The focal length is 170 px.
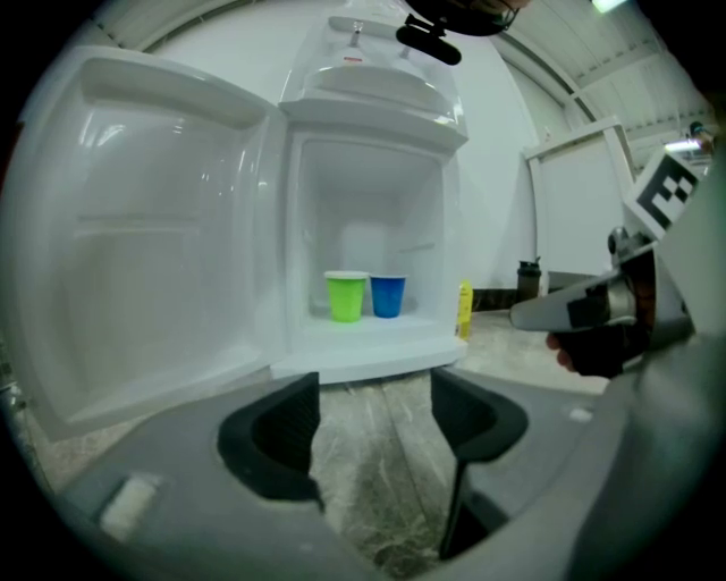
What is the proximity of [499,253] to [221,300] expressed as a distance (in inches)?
32.69

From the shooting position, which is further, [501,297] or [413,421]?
[501,297]

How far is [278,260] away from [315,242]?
0.165 meters

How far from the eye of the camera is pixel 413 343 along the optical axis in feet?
0.822

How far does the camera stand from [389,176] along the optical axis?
290 mm

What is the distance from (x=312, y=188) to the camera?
0.288 metres

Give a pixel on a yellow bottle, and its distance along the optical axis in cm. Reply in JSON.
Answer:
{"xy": [465, 310], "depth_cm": 31.2}

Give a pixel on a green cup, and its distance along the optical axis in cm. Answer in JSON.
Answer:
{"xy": [346, 296], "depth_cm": 25.2}

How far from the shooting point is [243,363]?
14.9cm

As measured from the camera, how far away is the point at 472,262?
0.567m

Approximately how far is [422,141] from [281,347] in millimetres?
366

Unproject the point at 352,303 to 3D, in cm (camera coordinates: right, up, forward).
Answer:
(-2.4, -2.2, 25.8)

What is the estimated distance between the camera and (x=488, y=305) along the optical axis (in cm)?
56.3

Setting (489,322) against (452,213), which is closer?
(452,213)

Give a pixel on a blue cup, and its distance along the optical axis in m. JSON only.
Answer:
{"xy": [388, 295], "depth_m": 0.278}

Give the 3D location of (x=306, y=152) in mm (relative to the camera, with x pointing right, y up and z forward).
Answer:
(-90, 200, 204)

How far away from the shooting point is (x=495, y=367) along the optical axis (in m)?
0.244

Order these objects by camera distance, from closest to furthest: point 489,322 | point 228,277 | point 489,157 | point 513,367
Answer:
point 228,277
point 513,367
point 489,322
point 489,157

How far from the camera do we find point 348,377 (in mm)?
195

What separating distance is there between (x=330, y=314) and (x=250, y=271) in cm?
15.3

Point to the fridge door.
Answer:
(136, 272)

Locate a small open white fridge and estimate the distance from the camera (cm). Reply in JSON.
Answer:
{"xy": [374, 340], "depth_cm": 24.0}
